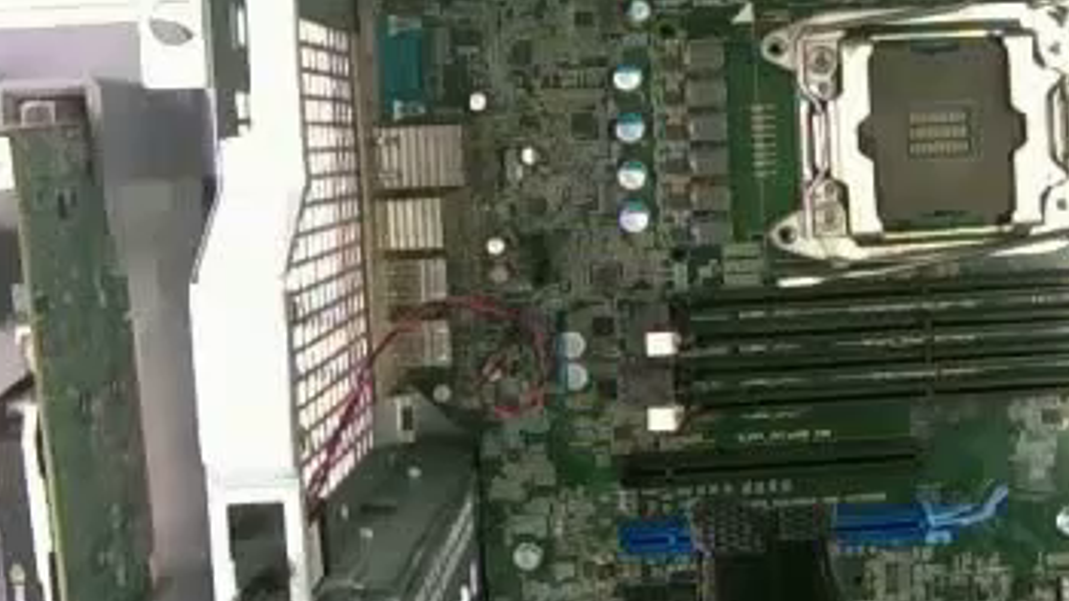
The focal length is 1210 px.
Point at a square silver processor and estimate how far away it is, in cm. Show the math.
Position in the image: (936, 114)
Endpoints: (928, 11), (940, 251)
Apparent size = √((940 - 928)² + (251 - 11)²) = 240 px
Real size ≈ 7.2 cm
Depth = focal length · real size / apparent size = 1210 · 7.2 / 240 = 36.3 cm
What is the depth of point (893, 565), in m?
0.364
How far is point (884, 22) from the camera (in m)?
0.357
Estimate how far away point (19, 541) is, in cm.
29.5
